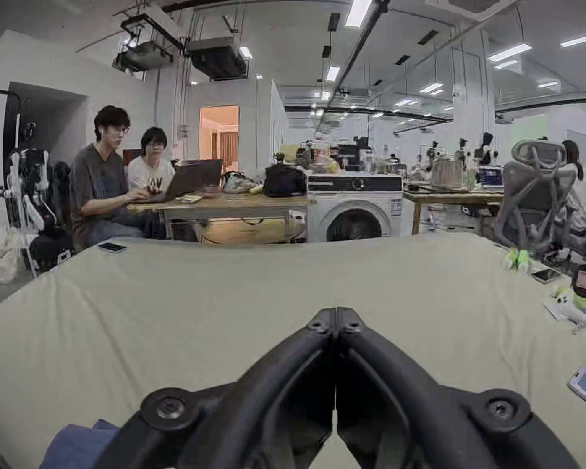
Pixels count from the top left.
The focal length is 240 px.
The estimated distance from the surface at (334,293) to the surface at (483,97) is 7137 millimeters.
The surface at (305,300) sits 637 millimeters from the camera.
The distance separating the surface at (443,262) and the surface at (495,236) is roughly 782 millimeters.
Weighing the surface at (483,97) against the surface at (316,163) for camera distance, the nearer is the surface at (316,163).
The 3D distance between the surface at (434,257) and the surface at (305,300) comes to 562 millimeters.
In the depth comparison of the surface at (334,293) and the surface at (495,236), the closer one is the surface at (334,293).
